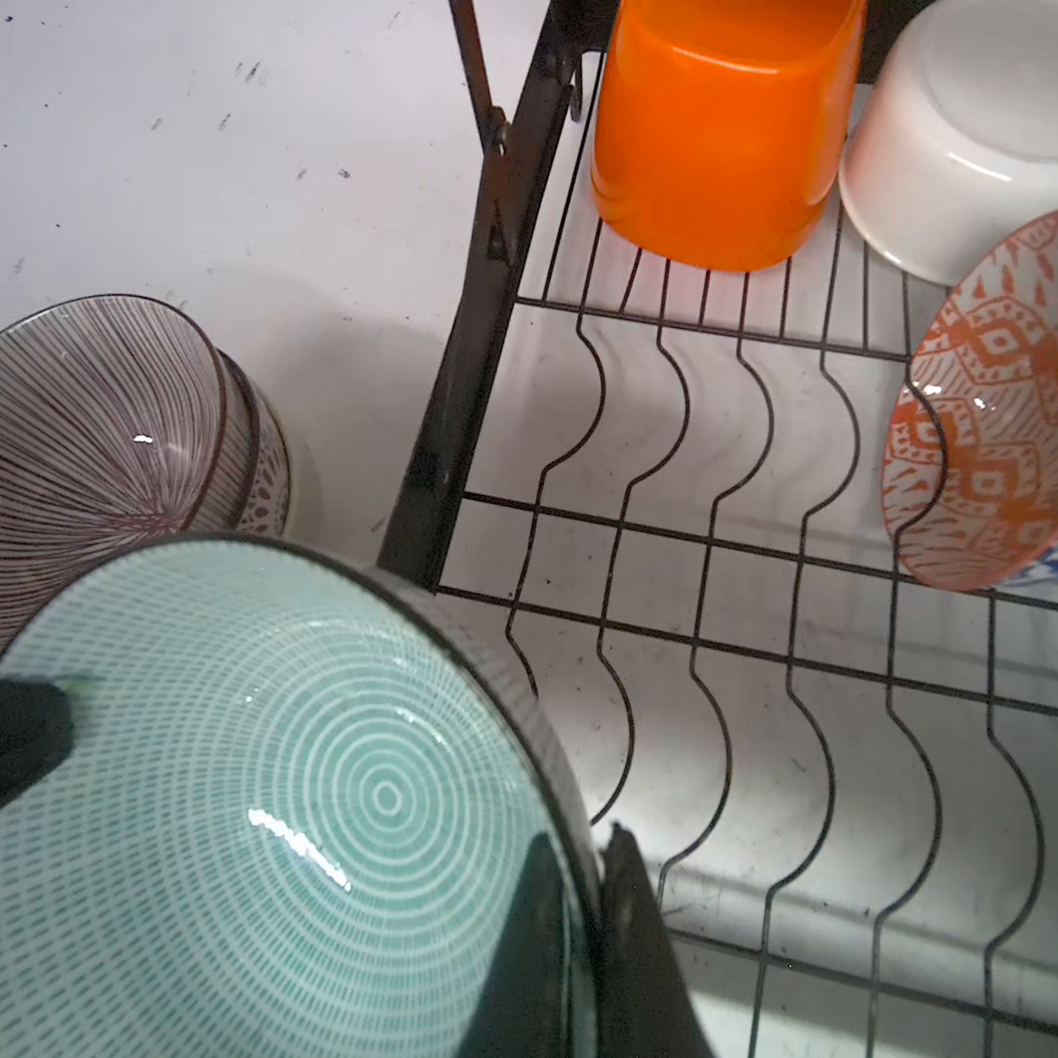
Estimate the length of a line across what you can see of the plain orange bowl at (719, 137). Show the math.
True size ≈ 9.8 cm
Edge pixels: (597, 107), (843, 143)
Size in the image = sqrt((843 - 597)^2 + (143 - 107)^2) = 249 px
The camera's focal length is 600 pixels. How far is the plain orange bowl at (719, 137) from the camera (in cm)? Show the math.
Distance = focal length * true size / size in the image = 600 * 9.8 / 249 = 23.6 cm
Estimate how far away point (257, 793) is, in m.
0.131
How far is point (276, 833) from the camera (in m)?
0.133
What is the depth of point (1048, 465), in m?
0.224
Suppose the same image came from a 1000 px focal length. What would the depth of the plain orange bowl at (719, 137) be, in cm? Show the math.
Distance = focal length * true size / size in the image = 1000 * 9.8 / 249 = 39.4 cm
